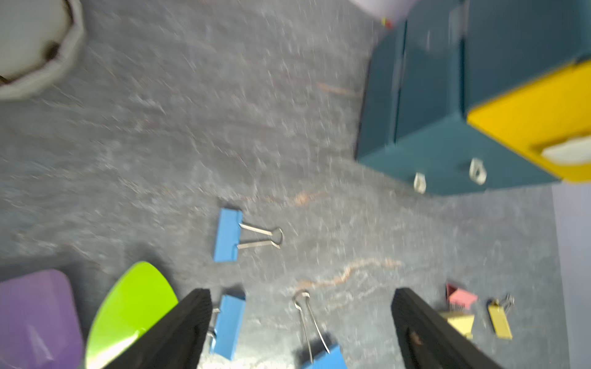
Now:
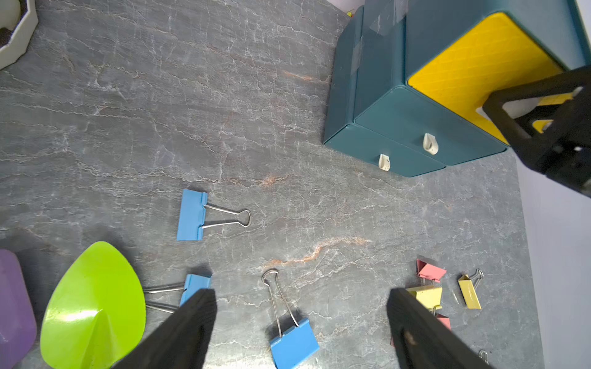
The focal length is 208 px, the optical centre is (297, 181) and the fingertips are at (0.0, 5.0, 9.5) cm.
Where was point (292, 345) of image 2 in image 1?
out of view
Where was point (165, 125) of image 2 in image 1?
[202, 141]
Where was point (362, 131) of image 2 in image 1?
[403, 153]
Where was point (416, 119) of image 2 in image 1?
[465, 146]
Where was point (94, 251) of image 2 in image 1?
[136, 270]
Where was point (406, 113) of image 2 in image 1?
[456, 141]
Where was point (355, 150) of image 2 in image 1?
[390, 169]
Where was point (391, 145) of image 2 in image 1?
[433, 169]
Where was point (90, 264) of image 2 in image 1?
[132, 284]
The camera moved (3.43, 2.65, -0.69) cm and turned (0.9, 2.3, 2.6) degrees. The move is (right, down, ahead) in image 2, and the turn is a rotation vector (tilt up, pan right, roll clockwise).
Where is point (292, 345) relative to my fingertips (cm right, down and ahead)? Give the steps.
In image 1: out of view, so can't triangulate
Depth by eye: about 23.8 cm
Right of the camera: about -0.6 cm
Down from the camera: about 17.7 cm
From the fingertips = (right, down, depth) - fingertips = (-0.6, 17.7, 23.8) - (0.0, 5.0, 9.5) = (-0.6, 12.7, 14.3) cm
Between the fingers? no
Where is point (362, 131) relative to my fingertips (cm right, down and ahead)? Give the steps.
In image 1: (403, 153)
Lens distortion: small
With the camera's turn undone = (403, 153) rotated by (-0.9, -2.3, -2.6) degrees = (391, 152)
Parallax in x = 391 - 362 = 29 px
Pixels from centre = 391 - 297 = 94 px
Depth = (focal length * move right - pixels from centre * move ahead) / parallax = (208 * 3.43 - 94 * (-0.69)) / 29 = (713.44 - (-64.86)) / 29 = 778.3 / 29 = 26.8 cm
Right of the camera: about 8.3 cm
Down from the camera: about -6.1 cm
From the fingertips = (right, down, depth) - fingertips = (8.3, -6.1, 26.8) - (0.0, 5.0, 9.5) = (8.3, -11.1, 17.3) cm
Between the fingers? no
